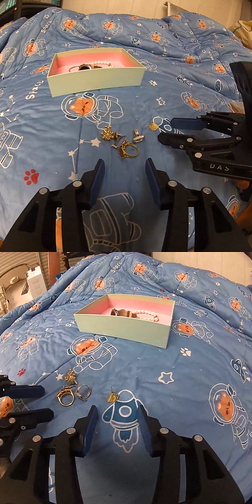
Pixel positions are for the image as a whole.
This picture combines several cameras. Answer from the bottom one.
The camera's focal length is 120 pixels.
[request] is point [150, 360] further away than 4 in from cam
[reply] yes
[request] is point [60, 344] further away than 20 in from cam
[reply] no
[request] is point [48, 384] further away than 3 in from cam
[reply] yes
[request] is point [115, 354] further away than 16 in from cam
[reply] no
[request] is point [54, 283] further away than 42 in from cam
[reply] no
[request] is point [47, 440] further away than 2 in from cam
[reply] yes
